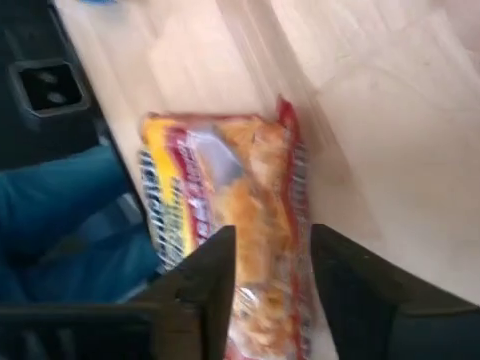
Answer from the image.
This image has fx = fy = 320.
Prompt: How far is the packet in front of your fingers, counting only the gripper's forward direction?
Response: about 2.1 cm

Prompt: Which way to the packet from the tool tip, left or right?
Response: left

